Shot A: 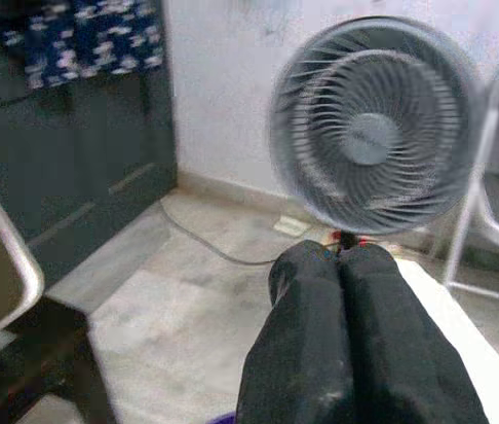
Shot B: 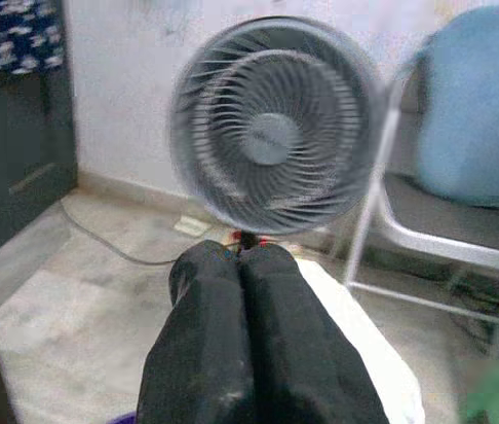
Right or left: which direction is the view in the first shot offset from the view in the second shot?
Left.

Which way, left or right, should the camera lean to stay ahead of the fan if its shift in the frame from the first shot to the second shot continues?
Left.

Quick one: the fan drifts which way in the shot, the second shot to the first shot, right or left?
Right.

